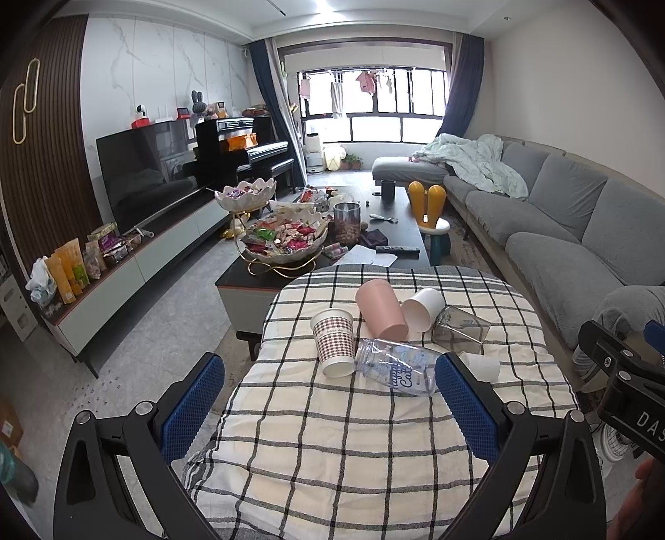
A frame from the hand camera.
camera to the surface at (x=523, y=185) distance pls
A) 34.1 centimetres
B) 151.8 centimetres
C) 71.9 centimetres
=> B) 151.8 centimetres
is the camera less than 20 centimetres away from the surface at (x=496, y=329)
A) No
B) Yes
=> A) No
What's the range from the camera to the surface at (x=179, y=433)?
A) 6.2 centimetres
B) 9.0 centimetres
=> A) 6.2 centimetres
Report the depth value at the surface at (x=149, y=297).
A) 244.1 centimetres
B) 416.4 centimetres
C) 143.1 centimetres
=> C) 143.1 centimetres
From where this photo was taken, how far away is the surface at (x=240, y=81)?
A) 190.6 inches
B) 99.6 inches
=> B) 99.6 inches
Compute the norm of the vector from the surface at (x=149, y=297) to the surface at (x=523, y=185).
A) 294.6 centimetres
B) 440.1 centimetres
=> A) 294.6 centimetres
